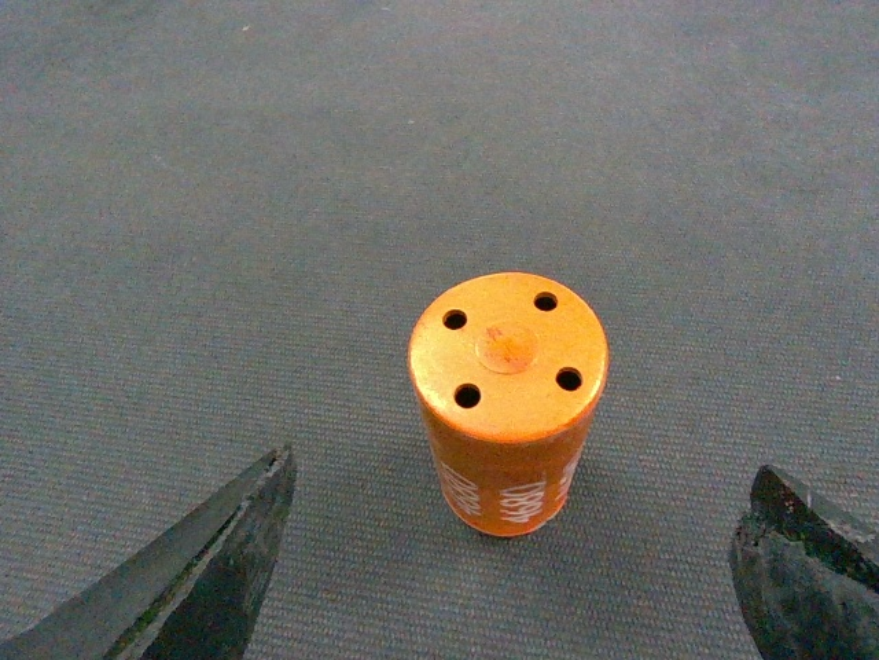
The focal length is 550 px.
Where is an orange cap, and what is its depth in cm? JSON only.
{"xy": [508, 351], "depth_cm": 12.6}
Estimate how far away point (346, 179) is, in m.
0.298
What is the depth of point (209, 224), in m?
0.282
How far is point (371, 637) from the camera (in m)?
0.167
